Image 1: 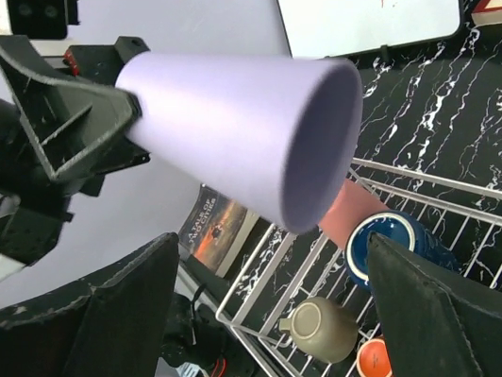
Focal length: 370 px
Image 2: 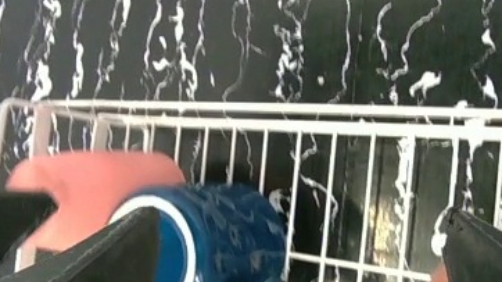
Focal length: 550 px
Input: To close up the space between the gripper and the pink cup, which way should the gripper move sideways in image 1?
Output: right
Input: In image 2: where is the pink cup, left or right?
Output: left
